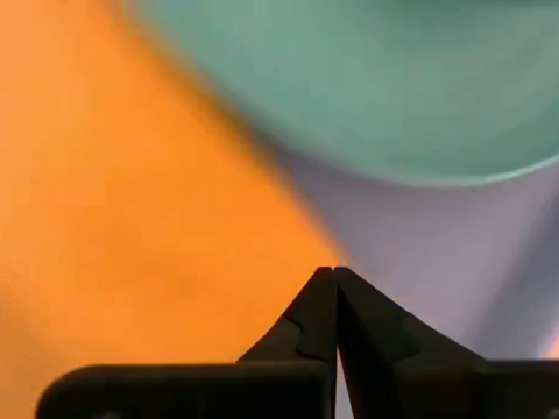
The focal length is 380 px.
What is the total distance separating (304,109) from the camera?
0.433ft

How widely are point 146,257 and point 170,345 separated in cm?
3.1

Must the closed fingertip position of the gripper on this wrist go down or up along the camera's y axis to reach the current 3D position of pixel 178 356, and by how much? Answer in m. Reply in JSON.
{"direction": "down", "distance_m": 0.029}

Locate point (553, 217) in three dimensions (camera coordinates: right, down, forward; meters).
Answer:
(0.130, 0.004, 0.172)

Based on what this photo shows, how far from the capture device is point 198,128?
0.124 meters

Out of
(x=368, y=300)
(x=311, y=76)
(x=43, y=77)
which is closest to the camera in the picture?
(x=368, y=300)

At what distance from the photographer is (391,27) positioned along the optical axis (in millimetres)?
138

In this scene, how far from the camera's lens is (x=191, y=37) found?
0.398 feet

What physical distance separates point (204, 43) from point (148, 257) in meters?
0.071

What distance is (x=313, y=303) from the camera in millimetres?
80

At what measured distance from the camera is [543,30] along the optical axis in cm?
15.3

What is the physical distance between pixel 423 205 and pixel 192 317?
0.326 ft

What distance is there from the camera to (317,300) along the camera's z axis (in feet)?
0.268

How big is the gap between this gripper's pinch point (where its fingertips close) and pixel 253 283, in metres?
0.033

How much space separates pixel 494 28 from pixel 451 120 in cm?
4.3

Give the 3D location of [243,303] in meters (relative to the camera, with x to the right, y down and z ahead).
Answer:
(-0.012, 0.033, 0.132)

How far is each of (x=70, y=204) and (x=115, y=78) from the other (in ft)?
0.133

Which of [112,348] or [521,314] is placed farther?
[521,314]

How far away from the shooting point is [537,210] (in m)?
0.170

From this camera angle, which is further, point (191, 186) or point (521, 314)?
point (521, 314)

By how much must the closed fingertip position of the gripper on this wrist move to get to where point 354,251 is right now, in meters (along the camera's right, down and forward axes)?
(0.015, -0.004, 0.036)

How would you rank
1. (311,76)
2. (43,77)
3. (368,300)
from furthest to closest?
(311,76) → (43,77) → (368,300)

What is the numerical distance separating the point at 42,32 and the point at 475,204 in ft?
0.554

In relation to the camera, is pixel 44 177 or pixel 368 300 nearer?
pixel 368 300

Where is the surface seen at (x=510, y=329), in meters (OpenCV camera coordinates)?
(0.108, 0.056, 0.170)

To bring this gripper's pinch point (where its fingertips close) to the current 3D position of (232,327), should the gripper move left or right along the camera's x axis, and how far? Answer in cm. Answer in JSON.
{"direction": "left", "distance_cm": 3.1}

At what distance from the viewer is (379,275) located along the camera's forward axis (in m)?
0.150
